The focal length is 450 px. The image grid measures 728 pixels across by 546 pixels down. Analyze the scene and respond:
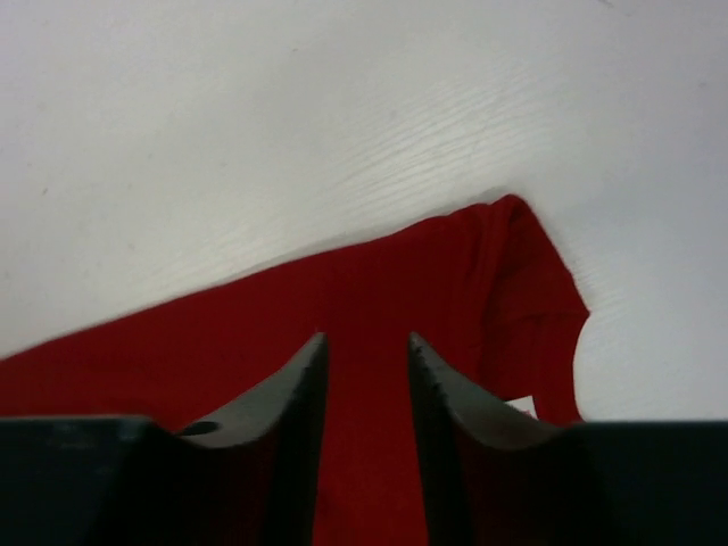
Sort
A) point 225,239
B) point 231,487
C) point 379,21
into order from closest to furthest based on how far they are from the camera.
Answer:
point 231,487
point 379,21
point 225,239

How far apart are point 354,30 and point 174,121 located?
125mm

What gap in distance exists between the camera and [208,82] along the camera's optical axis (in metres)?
0.27

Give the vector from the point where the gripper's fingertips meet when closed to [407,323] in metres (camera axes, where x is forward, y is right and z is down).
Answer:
(0.128, 0.023, 0.009)

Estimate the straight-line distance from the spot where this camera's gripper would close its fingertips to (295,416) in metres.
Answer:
0.07

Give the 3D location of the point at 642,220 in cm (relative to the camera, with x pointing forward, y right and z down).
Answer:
(25.5, 15.5, -3.5)

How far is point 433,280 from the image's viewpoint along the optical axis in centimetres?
27.1

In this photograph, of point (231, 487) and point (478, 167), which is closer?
point (231, 487)

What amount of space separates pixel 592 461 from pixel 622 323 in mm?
269

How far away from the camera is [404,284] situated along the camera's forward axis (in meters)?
0.27

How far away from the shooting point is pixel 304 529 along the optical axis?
9.6 centimetres

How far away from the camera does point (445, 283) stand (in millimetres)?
270

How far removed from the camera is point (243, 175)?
0.923ft

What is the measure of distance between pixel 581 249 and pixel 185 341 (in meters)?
0.26

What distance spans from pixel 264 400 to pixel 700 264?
27.0 cm

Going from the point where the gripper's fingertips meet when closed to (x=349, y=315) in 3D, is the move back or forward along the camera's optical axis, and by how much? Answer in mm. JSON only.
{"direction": "forward", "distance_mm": 131}

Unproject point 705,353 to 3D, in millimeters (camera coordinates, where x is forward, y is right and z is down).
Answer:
(264, 199, 44)

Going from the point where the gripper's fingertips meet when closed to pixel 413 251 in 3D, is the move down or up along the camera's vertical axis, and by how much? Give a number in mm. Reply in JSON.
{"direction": "up", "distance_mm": 35}

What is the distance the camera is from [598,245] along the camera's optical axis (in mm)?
260

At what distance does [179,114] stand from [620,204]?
27.2 cm

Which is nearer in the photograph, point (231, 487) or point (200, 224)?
point (231, 487)

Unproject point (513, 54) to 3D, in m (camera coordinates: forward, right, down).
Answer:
(0.248, 0.079, -0.127)

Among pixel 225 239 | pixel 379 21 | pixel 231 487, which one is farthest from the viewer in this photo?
pixel 225 239

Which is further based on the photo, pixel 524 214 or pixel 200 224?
pixel 200 224

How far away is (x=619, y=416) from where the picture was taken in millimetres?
278

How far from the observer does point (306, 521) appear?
100 millimetres

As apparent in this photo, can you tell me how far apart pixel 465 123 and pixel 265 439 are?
0.23m
